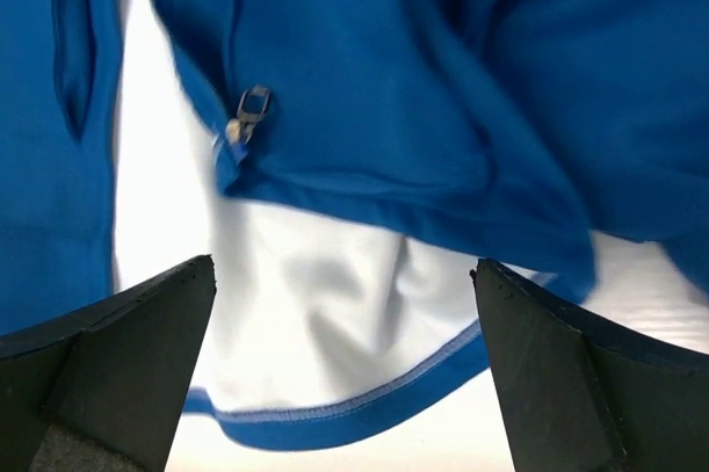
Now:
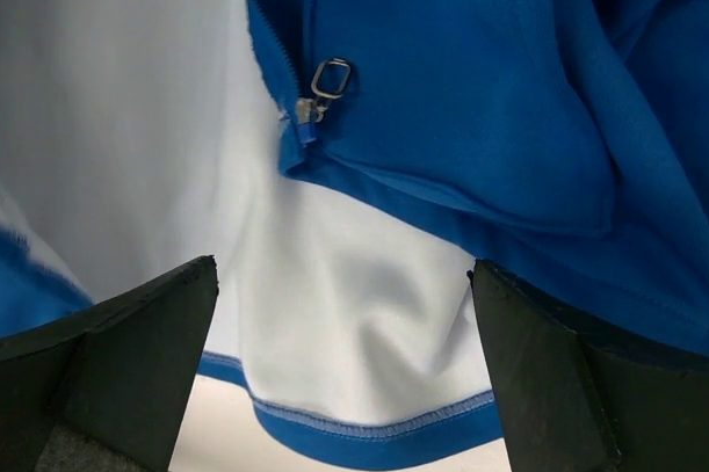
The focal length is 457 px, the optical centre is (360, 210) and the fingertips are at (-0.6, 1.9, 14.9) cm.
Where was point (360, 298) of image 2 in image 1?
[306, 293]
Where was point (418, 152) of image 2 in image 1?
[334, 151]
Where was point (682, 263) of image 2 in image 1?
[545, 197]
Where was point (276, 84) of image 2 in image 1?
[207, 113]
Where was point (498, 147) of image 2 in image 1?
[396, 133]
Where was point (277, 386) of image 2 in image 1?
[242, 394]
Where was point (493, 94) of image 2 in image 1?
[385, 92]
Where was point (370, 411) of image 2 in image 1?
[329, 390]
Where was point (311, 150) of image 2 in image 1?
[245, 169]
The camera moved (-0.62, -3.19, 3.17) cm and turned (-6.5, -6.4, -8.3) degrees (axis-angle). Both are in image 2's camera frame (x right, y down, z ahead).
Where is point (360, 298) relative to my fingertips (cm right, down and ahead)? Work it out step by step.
Same point in image 1: (306, 293)
Lens distortion: small
Corrected for the turn = (306, 293) rotated by (6.5, 6.4, 8.3) degrees = (350, 235)
Shift in y = 235 − 298 = -63 px
Pixels from centre = 235 − 210 = 25 px
Depth = (focal length × move down − pixels from centre × move ahead) ÷ shift = (457 × (-3.19) − 25 × 3.17) ÷ (-63) = (-1457.83 − 79.25) ÷ (-63) = -1537.08 ÷ (-63) = 24.4 cm
Right of the camera = (x − centre x) × depth ÷ focal length = (360 − 360) × 24.4 ÷ 457 = 0.0 cm
Down from the camera = (y − centre y) × depth ÷ focal length = (298 − 210) × 24.4 ÷ 457 = 4.7 cm
From the fingertips = (right, down, depth) − fingertips = (0.0, 4.7, 24.4) − (-0.6, 1.9, 14.9) = (0.6, 2.8, 9.5) cm
Between the fingers? no
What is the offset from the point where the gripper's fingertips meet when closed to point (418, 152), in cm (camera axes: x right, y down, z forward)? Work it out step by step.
Same point in image 1: (334, 151)
Lens distortion: small
Corrected for the turn = (334, 151) rotated by (6.5, 6.4, 8.3) degrees = (398, 98)
Shift in y = 98 − 152 = -54 px
Pixels from centre = 98 − 210 = -112 px
Depth = (focal length × move down − pixels from centre × move ahead) ÷ shift = (457 × (-3.19) − (-112) × 3.17) ÷ (-54) = (-1457.83 − (-355.04)) ÷ (-54) = -1102.79 ÷ (-54) = 20.4 cm
Right of the camera = (x − centre x) × depth ÷ focal length = (418 − 360) × 20.4 ÷ 457 = 2.6 cm
Down from the camera = (y − centre y) × depth ÷ focal length = (152 − 210) × 20.4 ÷ 457 = -2.6 cm
From the fingertips = (right, down, depth) − fingertips = (2.6, -2.6, 20.4) − (-0.6, 1.9, 14.9) = (3.2, -4.5, 5.5) cm
Between the fingers? no
